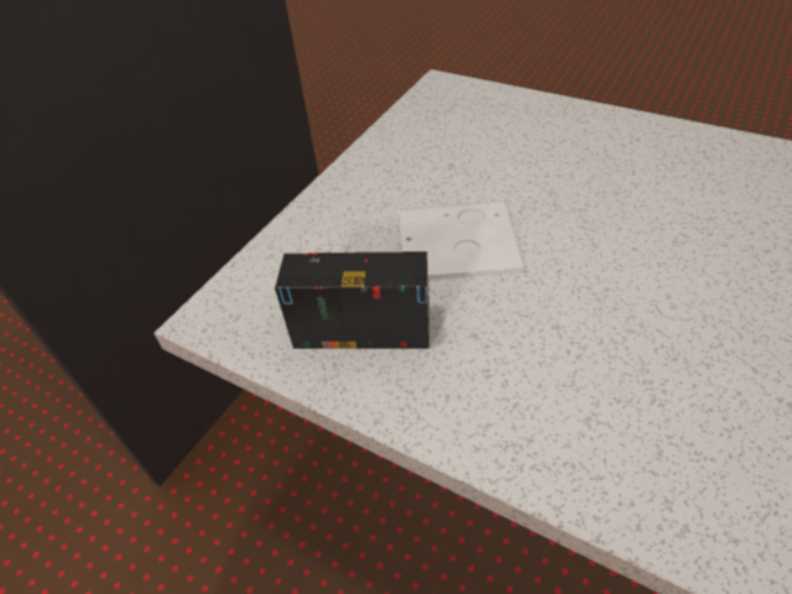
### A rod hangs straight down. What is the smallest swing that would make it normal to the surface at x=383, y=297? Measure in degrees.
90

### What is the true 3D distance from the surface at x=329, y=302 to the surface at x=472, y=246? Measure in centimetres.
20.4

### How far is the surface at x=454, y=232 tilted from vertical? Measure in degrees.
90

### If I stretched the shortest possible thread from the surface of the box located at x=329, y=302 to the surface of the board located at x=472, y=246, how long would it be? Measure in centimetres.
4.5

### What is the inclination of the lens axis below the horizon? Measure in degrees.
47

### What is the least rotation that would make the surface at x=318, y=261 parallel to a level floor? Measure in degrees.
0

